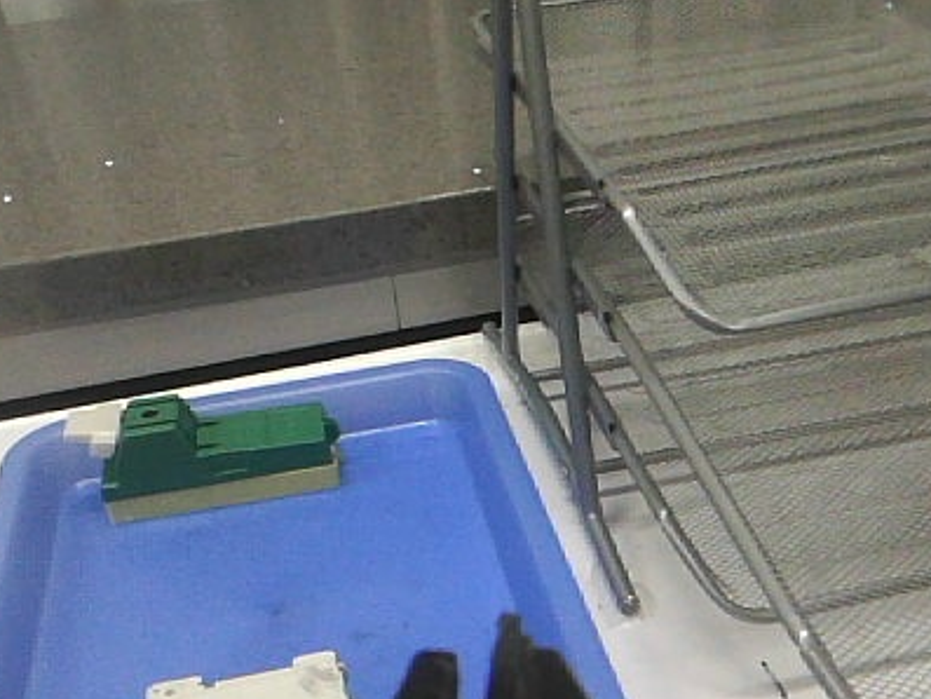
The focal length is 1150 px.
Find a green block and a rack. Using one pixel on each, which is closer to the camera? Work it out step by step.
Green block: at (179, 463), depth ≈ 58.4 cm
Rack: at (861, 216), depth ≈ 47.3 cm
Comparison: 47.3 < 58.4
Answer: rack
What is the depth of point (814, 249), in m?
0.448
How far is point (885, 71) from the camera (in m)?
0.622
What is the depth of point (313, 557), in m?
0.560
